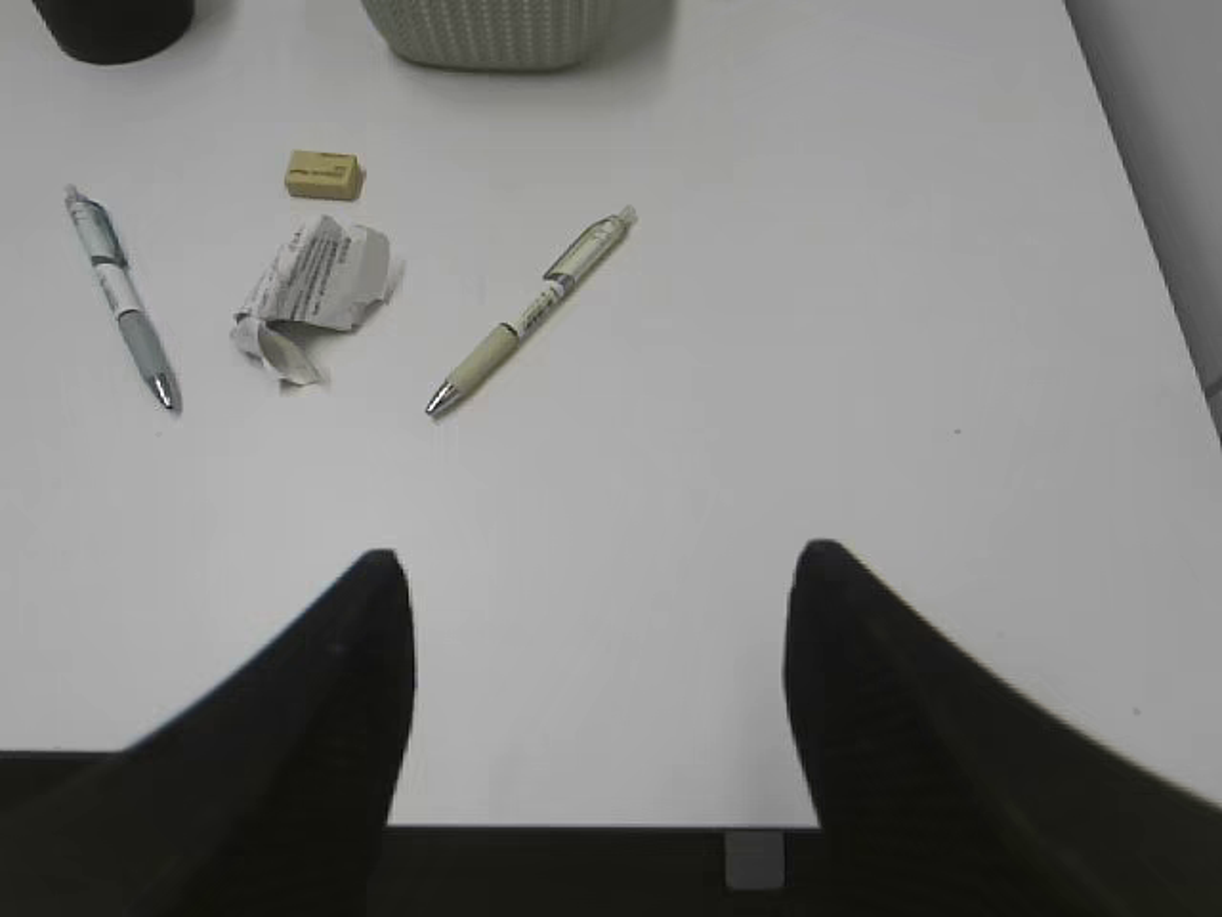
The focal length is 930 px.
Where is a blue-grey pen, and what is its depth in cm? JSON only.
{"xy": [90, 220], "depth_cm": 44.5}
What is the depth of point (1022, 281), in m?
0.444
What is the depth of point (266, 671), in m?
0.088
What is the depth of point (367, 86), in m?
0.503
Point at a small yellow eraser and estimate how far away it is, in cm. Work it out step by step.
Pixel: (329, 176)
Edge pixels: (287, 172), (361, 179)
Apparent size = √((361 − 287)² + (179 − 172)²) = 74 px
Actual size ≈ 3.5 cm
Depth = focal length × actual size / apparent size = 930 × 3.5 / 74 = 44.0 cm
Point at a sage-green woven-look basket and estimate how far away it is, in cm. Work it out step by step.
Pixel: (440, 33)
Edge pixels: (382, 35), (604, 35)
Apparent size = 604 − 382 = 222 px
Actual size ≈ 11.6 cm
Depth = focal length × actual size / apparent size = 930 × 11.6 / 222 = 48.6 cm
